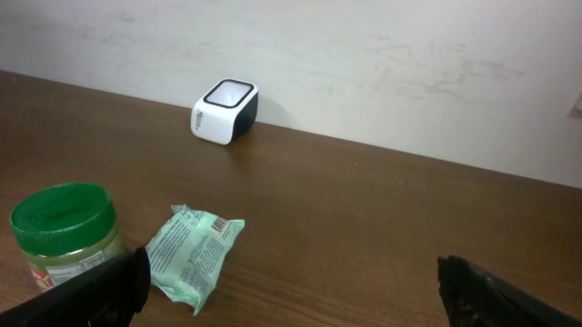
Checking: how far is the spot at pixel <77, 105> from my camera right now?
about 628 mm

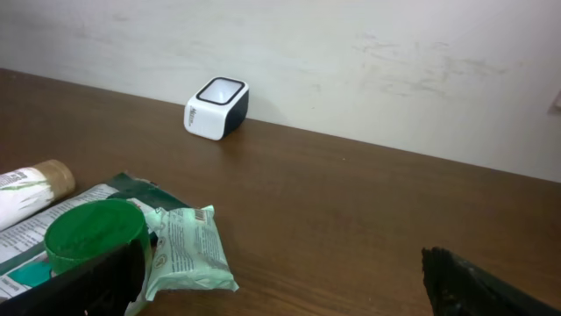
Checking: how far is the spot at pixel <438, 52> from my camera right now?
about 502 mm

